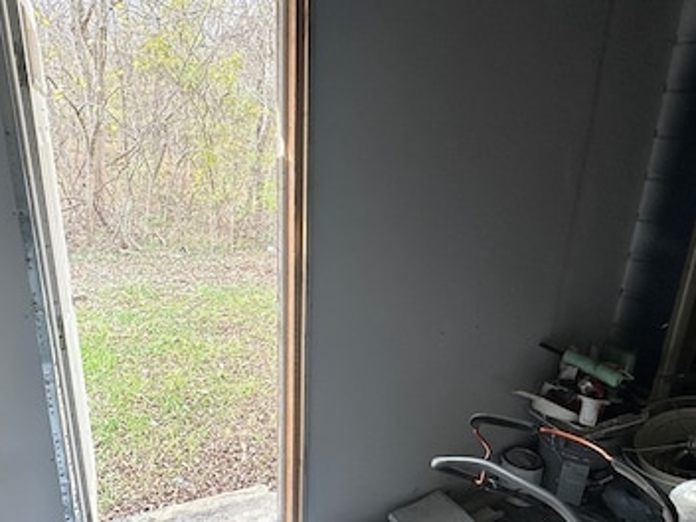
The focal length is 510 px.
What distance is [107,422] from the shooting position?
2.38 meters

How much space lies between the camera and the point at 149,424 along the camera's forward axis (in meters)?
2.43

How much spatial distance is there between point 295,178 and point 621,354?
159cm

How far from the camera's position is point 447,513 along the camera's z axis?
2.02 metres

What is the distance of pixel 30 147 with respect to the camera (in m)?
1.20

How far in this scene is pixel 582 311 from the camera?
7.77ft

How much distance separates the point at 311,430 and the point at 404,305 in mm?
551

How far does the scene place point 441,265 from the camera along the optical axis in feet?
6.20

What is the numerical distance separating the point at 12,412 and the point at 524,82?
1.92 meters

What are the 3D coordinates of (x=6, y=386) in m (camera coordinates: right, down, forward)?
(-0.92, 0.34, 1.21)

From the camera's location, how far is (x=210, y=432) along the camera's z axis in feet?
8.13

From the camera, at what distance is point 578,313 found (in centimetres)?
236

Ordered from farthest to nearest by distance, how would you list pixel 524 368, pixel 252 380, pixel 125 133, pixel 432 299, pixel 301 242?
pixel 125 133 > pixel 252 380 > pixel 524 368 > pixel 432 299 > pixel 301 242

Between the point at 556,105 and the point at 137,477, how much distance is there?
2276 mm

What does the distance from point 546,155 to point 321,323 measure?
1051mm

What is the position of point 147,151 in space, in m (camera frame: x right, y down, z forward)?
(-1.58, -0.84, 3.81)

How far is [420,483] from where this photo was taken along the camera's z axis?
2084 mm

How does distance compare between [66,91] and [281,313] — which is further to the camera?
[66,91]

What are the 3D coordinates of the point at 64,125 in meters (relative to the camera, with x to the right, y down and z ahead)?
(-2.10, -0.99, 3.52)

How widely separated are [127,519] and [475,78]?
2.11 metres

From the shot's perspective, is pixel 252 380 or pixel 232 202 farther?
pixel 232 202

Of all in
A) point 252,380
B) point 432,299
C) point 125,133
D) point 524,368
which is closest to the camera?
point 432,299

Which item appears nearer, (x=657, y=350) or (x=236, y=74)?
(x=657, y=350)
